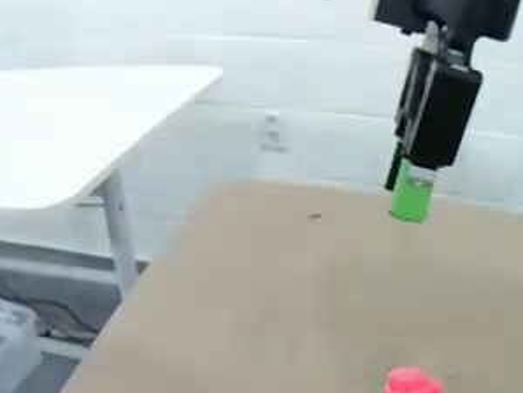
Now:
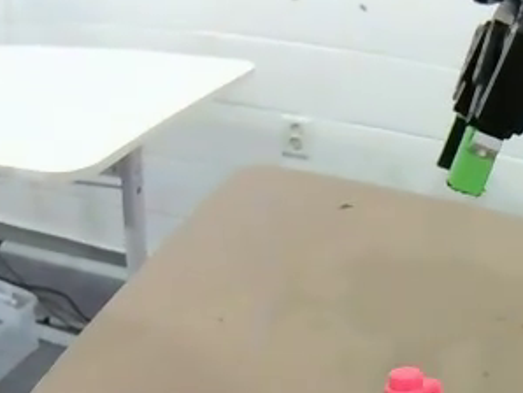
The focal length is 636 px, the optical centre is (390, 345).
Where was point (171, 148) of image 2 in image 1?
[152, 152]
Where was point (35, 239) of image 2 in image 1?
[28, 253]
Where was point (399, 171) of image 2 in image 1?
[374, 157]
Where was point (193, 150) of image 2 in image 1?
[174, 152]
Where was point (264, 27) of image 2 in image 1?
[231, 25]
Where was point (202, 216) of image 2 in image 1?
[180, 241]
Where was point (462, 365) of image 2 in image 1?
[432, 370]
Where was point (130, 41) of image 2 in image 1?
[101, 51]
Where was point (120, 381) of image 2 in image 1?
out of view
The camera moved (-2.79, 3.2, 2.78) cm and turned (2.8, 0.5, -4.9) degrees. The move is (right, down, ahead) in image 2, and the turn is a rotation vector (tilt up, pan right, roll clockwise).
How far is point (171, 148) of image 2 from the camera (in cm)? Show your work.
Match in image 1: (152, 152)
Lens distortion: too large to triangulate
Estimated depth: about 173.6 cm
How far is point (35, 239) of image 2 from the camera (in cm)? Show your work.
Match in image 1: (28, 253)
Lens distortion: too large to triangulate
Estimated depth: about 200.9 cm
